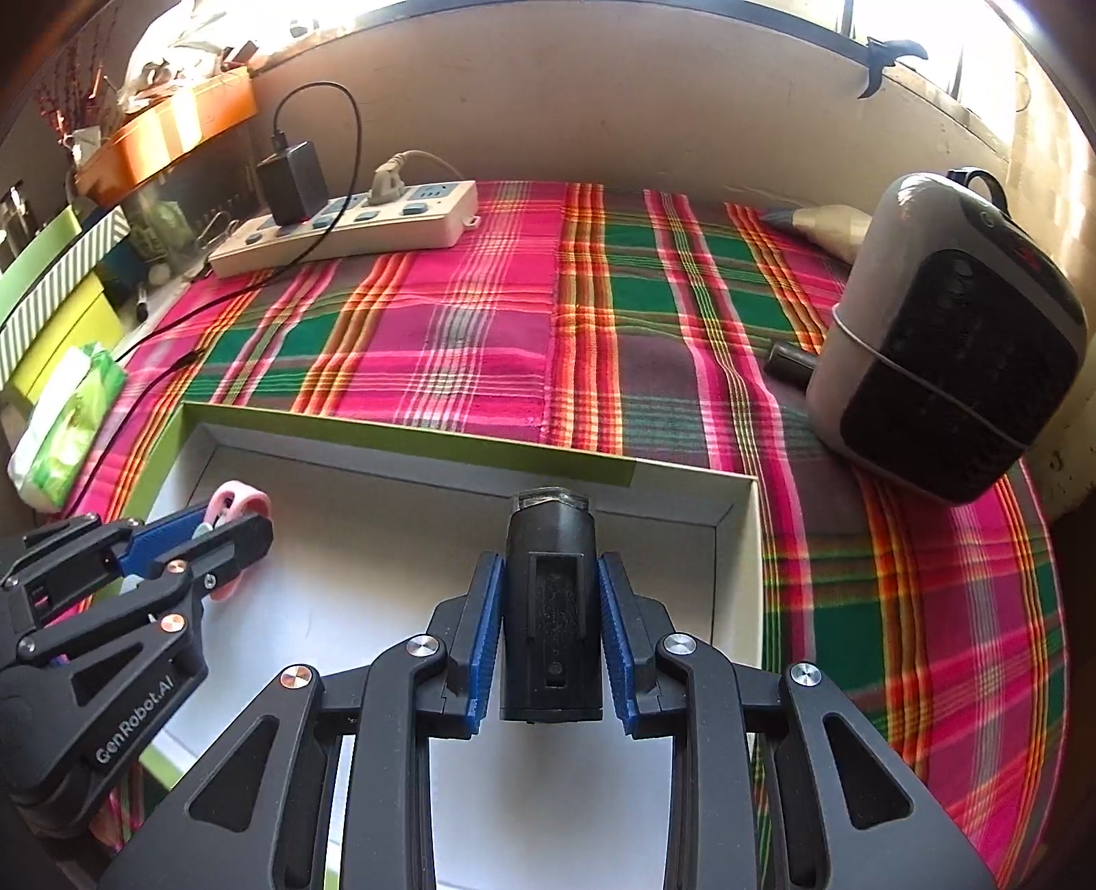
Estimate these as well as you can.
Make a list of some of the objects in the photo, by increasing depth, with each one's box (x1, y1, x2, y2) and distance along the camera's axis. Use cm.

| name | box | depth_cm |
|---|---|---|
| white cardboard box | [127, 403, 763, 890] | 14.5 |
| black power adapter | [257, 130, 329, 226] | 23.1 |
| white power strip | [210, 181, 479, 277] | 24.0 |
| white plug | [368, 149, 463, 205] | 25.6 |

